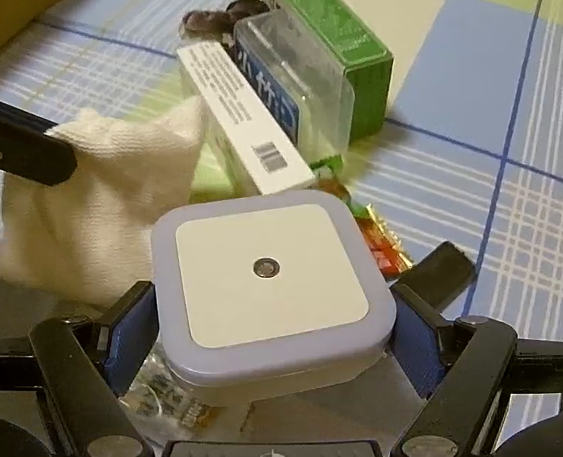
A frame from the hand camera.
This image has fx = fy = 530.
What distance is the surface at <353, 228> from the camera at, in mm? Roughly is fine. approximately 147 mm
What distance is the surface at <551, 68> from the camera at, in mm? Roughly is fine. approximately 348 mm
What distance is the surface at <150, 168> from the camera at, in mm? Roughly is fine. approximately 212 mm
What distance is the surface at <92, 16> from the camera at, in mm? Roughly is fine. approximately 387 mm
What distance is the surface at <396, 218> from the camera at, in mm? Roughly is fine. approximately 279 mm
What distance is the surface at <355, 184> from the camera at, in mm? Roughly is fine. approximately 292 mm
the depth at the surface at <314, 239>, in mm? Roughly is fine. approximately 144 mm
